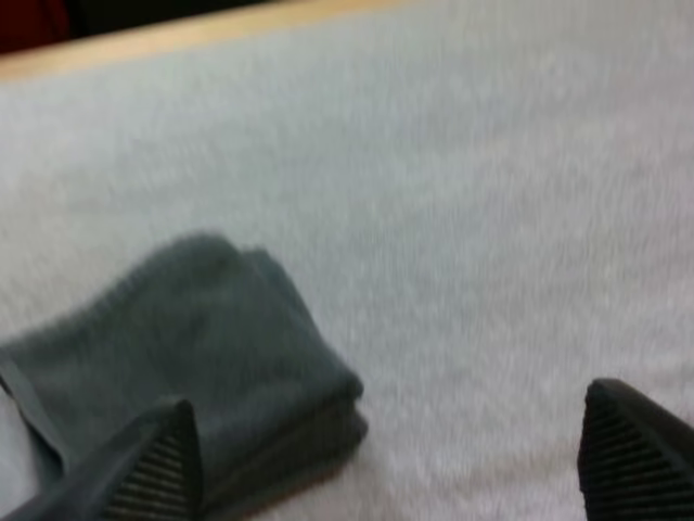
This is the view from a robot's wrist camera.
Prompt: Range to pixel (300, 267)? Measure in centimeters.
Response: 43.1cm

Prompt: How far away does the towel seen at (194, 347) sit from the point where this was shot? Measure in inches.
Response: 13.0in

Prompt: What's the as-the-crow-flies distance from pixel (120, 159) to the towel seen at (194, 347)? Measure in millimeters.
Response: 256mm

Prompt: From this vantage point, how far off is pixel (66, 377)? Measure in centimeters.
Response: 33.5cm

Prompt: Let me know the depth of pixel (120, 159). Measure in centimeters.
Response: 52.6cm

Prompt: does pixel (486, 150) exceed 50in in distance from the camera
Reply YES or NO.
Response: NO

